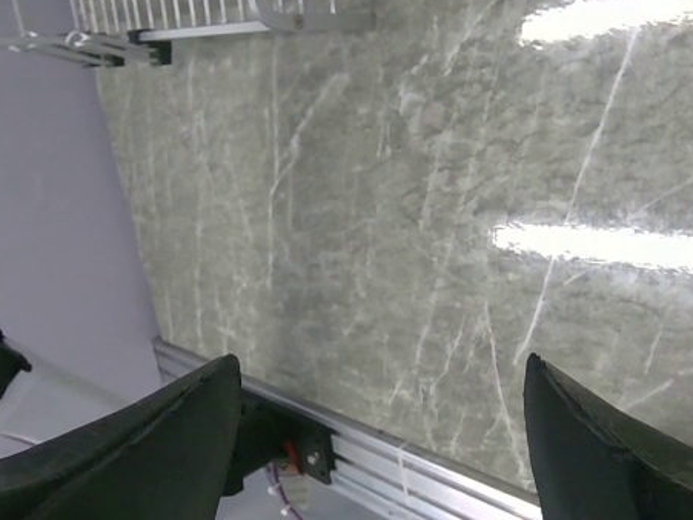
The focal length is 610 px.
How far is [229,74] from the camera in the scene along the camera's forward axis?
574 millimetres

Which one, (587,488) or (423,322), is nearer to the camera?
(587,488)

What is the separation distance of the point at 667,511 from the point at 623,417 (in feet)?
0.12

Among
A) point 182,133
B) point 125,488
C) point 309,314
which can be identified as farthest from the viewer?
point 182,133

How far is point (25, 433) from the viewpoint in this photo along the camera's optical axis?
0.46 m

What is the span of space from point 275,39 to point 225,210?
7.89 inches

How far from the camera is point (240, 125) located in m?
0.58

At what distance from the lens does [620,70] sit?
0.31m

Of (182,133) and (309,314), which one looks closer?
(309,314)

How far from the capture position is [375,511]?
0.59m

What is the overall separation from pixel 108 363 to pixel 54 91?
0.36 m

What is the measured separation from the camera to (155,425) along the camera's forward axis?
3.97 inches

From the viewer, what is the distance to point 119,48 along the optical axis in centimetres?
55.7

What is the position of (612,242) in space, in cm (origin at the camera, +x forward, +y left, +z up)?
(33.4, -15.2, 1.0)

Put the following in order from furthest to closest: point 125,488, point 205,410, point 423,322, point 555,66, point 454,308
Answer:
point 423,322
point 454,308
point 555,66
point 205,410
point 125,488

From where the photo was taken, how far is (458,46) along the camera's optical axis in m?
0.38

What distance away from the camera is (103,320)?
0.85 m

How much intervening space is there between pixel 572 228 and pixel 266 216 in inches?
12.64

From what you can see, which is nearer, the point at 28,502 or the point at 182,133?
the point at 28,502

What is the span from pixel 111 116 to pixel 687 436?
73.3cm

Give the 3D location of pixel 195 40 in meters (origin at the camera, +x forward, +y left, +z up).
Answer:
(0.600, 0.142, 0.208)

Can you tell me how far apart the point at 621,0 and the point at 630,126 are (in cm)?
6.2

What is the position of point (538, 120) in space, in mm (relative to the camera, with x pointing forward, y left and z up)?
(351, -113, 82)
